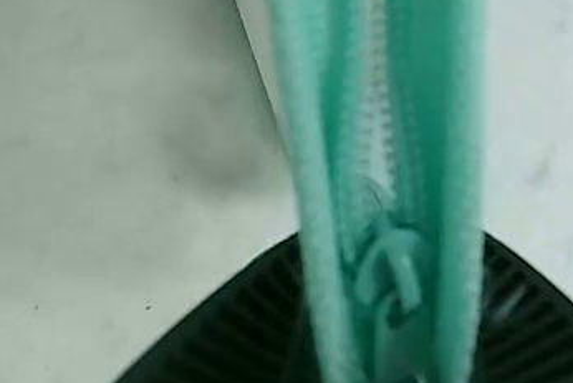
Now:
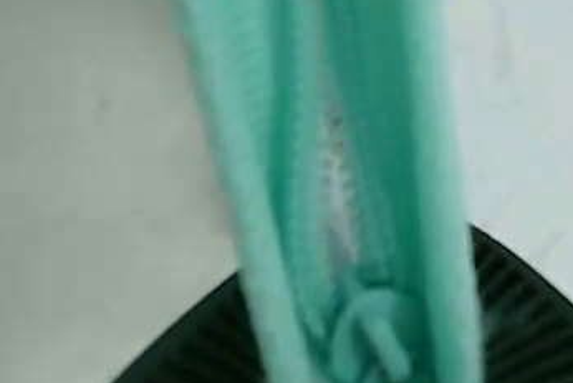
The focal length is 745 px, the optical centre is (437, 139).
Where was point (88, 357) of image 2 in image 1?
[18, 308]
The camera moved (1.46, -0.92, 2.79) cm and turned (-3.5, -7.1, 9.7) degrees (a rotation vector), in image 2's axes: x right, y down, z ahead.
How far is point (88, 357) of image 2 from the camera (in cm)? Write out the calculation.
In image 1: (18, 308)
Lens distortion: small
With the camera's turn undone = (18, 308) rotated by (3.5, 7.1, -9.7) degrees = (164, 309)
Disparity in x = 164 - 88 = 76 px
Pixels from centre = 164 - 437 = -273 px
Depth = (focal length × move right - pixels from centre × move ahead) / disparity = (745 × 1.46 - (-273) × 2.79) / 76 = (1087.7 - (-761.67)) / 76 = 1849.37 / 76 = 24.3 cm
